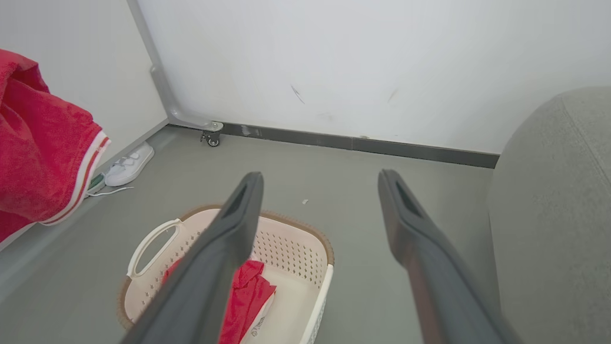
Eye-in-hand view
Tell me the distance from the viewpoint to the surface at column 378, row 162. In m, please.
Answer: 0.794 m
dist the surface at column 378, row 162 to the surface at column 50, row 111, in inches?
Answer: 27.4 in
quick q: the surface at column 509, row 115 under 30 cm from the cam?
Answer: No
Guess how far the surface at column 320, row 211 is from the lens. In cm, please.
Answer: 68.1 cm
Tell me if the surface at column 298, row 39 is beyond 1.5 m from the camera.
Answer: No
